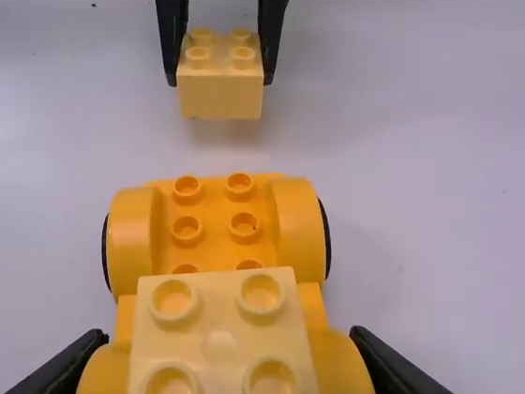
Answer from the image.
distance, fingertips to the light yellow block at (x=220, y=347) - 3.1 cm
